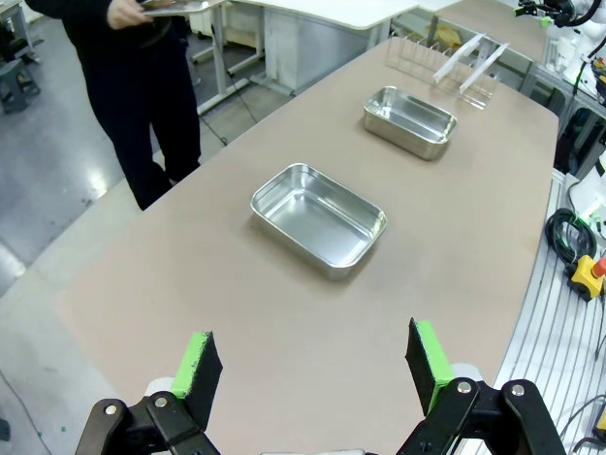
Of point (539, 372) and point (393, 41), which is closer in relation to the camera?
point (539, 372)

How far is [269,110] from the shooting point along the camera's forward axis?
2273 millimetres

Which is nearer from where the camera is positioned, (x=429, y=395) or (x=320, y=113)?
(x=429, y=395)

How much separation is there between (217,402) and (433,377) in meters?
0.369

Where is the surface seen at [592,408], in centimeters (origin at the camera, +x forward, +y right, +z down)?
(46.6, 59.5, 36.5)

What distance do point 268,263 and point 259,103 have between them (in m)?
2.076

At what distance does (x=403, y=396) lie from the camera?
406 mm

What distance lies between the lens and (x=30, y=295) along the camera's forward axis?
1349 millimetres

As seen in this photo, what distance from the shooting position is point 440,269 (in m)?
0.526

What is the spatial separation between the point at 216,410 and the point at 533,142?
93.7 centimetres

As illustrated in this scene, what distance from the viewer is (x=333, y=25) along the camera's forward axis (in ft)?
7.535

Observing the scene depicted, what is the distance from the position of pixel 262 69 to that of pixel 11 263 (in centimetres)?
227.9

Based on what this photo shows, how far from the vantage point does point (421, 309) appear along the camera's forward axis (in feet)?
1.582

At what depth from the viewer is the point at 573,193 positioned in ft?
2.615

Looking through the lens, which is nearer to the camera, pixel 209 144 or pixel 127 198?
pixel 127 198

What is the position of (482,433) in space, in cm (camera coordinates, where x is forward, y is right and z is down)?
(8.6, 5.6, 6.4)

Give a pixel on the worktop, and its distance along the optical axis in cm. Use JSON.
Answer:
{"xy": [285, 323], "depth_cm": 46.2}

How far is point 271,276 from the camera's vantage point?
1.651 feet
